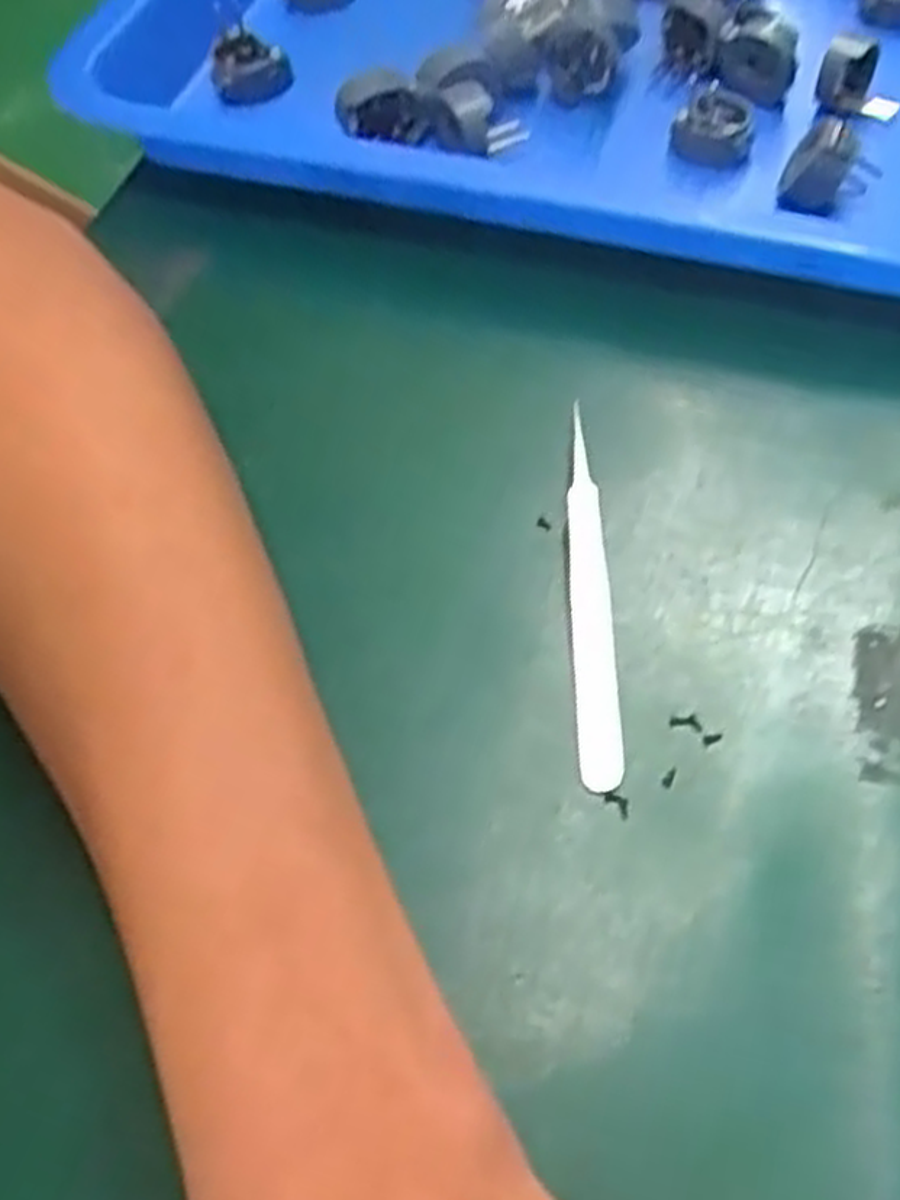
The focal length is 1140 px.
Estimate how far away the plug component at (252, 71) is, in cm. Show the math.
Edge pixels: (211, 68), (292, 68)
Real size ≈ 3.0 cm
Apparent size = 292 - 211 = 81 px
Depth = focal length · real size / apparent size = 1140 · 3.0 / 81 = 42.2 cm
